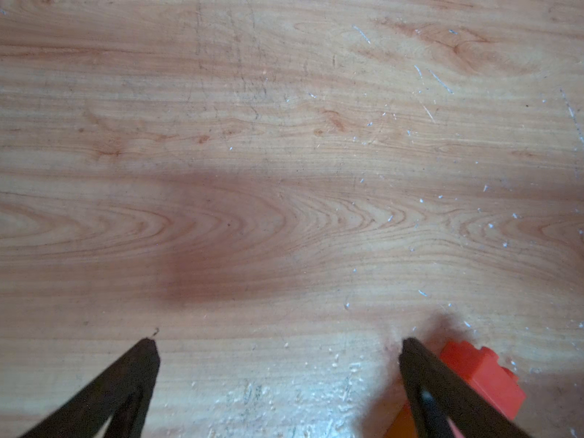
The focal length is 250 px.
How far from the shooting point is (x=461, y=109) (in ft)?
0.800

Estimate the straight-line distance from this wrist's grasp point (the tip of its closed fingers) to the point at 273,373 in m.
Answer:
0.087

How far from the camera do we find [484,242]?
217 millimetres

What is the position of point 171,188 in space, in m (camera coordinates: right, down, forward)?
(-0.092, -0.022, 0.181)

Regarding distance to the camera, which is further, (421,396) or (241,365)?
(241,365)

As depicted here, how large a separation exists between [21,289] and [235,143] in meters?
0.172

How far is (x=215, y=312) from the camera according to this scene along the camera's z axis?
0.169 meters

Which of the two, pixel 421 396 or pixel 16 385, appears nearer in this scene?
pixel 421 396

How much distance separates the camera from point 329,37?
0.777ft

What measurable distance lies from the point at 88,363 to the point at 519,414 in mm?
299

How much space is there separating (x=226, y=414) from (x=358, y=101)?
25.1cm

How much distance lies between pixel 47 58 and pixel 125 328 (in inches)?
8.36

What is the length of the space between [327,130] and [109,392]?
20.6 cm

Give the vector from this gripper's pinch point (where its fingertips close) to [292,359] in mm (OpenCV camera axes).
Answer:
(6, 42, 75)

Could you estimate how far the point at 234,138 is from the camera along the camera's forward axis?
0.198 m

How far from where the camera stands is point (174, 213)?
0.582 ft

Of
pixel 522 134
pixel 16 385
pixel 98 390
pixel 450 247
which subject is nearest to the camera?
pixel 98 390

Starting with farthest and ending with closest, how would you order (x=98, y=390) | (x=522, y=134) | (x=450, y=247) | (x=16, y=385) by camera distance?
(x=522, y=134) > (x=450, y=247) > (x=16, y=385) > (x=98, y=390)

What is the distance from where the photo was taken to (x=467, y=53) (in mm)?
261

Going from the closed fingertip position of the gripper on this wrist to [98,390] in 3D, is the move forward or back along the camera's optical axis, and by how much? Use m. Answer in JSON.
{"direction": "back", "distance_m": 0.029}

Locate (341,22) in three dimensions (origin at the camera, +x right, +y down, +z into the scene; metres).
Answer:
(0.048, -0.183, 0.243)

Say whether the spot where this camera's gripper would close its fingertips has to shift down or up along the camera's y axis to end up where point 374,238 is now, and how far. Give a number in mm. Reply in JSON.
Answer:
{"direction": "up", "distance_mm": 34}

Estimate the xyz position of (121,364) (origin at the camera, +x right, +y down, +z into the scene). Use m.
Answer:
(-0.055, 0.044, 0.077)

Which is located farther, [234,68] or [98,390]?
[234,68]

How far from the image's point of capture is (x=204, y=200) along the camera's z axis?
0.183m

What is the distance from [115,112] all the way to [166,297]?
0.143 metres

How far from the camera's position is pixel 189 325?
0.164 metres
